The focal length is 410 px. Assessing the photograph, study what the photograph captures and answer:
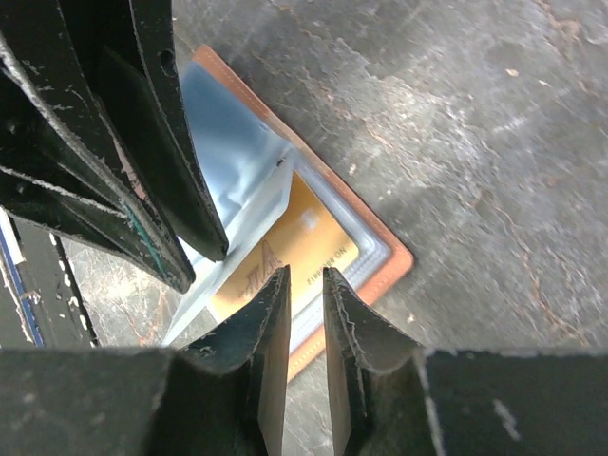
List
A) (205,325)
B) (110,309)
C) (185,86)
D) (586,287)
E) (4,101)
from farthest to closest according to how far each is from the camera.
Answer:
(110,309) → (205,325) → (185,86) → (586,287) → (4,101)

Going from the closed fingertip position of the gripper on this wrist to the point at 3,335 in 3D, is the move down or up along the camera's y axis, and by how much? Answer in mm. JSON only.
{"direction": "down", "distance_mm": 74}

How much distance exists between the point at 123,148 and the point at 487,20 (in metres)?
0.146

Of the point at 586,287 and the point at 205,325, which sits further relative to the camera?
the point at 205,325

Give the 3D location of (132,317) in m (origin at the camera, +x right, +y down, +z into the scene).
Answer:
(-0.113, 0.060, 0.272)

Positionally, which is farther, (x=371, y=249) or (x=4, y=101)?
(x=371, y=249)

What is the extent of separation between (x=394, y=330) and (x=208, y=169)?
6.04 inches

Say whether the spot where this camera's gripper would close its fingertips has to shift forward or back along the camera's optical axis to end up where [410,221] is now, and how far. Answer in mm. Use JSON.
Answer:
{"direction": "forward", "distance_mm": 31}

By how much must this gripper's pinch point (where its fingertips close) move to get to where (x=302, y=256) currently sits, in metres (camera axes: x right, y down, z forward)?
(-0.001, -0.004, 0.049)

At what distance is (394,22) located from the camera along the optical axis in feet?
0.579

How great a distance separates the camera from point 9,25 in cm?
10.6

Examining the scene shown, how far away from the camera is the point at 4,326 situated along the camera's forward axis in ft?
1.132

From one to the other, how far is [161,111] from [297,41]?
0.083 meters

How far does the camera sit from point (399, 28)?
0.176m

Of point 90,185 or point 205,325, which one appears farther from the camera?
point 205,325

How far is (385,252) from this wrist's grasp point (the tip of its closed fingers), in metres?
0.048

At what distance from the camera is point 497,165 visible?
0.162 meters

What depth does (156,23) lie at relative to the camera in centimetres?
14.6

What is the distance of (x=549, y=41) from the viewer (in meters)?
0.150

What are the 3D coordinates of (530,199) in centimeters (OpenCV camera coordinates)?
(8.8, -1.1, 15.7)

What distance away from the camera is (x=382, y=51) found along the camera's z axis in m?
0.180

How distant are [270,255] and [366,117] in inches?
3.16

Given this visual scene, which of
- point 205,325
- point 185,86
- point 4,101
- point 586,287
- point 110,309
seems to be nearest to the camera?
point 4,101

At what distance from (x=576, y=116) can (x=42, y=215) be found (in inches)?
8.09

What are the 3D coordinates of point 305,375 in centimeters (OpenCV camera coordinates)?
(0.1, 7.6, 21.1)

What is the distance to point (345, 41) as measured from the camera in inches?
7.40

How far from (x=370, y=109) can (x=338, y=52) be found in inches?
1.24
